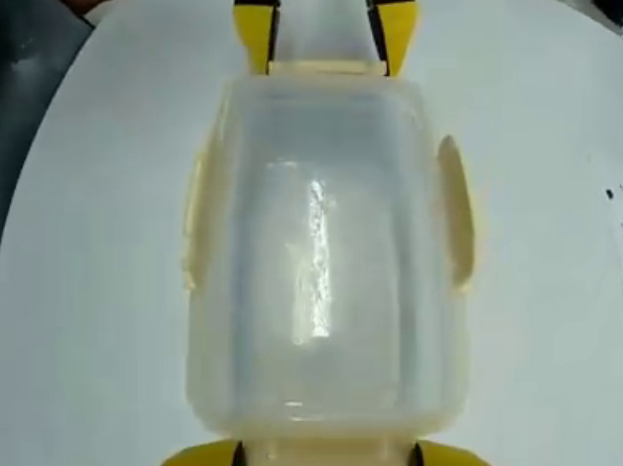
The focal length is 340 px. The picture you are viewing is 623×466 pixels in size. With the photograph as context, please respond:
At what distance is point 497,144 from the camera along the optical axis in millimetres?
261

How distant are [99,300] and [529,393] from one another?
31.1 cm

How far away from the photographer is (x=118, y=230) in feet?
0.728

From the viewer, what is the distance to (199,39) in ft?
0.995

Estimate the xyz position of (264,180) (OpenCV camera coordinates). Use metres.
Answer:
(-0.028, -0.031, 0.199)

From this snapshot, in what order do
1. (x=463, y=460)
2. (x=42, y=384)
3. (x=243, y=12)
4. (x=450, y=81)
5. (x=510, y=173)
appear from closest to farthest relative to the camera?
(x=463, y=460) < (x=243, y=12) < (x=42, y=384) < (x=510, y=173) < (x=450, y=81)

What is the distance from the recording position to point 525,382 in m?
0.187

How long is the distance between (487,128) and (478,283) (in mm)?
148

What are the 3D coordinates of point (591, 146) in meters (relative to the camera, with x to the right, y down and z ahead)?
(0.306, -0.110, 0.277)

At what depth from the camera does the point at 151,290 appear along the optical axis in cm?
20.6

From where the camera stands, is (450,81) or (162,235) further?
(450,81)

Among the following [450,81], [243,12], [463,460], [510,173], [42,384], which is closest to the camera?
[463,460]

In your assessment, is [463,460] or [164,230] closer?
[463,460]

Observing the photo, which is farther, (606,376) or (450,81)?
(450,81)

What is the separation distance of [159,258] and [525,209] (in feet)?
0.914

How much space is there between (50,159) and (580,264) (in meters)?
0.481

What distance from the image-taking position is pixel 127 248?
0.217 metres

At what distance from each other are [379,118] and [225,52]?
0.189 meters

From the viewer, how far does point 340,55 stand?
0.288 meters

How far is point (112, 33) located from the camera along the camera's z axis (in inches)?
12.65

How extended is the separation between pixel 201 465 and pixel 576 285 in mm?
287

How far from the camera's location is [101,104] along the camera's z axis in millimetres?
271

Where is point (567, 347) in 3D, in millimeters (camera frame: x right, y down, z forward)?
(196, 81, 196)
